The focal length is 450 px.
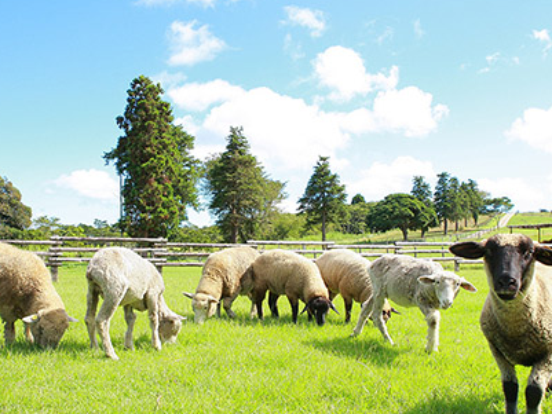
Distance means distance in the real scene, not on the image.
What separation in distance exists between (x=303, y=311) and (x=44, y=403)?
20.0ft

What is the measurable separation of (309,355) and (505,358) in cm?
266

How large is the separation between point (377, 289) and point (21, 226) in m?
62.5

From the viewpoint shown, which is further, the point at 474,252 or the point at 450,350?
the point at 450,350

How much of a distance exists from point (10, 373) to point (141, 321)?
3.76 m

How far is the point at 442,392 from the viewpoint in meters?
4.76

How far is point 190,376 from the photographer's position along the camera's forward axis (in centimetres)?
499

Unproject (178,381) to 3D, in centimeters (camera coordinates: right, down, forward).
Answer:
(-105, 187, 489)

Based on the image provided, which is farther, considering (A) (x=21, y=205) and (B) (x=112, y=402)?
(A) (x=21, y=205)

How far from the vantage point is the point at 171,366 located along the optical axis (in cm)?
538

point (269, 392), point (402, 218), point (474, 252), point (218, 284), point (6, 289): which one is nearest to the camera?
point (474, 252)

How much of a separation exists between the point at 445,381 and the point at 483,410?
2.51 feet

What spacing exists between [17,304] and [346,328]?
546cm

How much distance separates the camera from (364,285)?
897 cm

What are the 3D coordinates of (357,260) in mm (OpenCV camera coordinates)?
(1677, 1113, 9596)

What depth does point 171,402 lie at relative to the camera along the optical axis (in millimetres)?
4201

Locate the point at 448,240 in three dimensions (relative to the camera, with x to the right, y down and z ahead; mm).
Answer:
(22248, 4253, 60318)

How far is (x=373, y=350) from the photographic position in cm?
662

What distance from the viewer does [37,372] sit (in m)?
4.96

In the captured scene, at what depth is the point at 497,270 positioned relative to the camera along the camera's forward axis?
3.47m

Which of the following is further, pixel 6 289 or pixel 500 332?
pixel 6 289

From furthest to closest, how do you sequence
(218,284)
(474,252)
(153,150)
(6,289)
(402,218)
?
(402,218), (153,150), (218,284), (6,289), (474,252)

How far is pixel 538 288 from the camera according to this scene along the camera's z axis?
13.0 feet
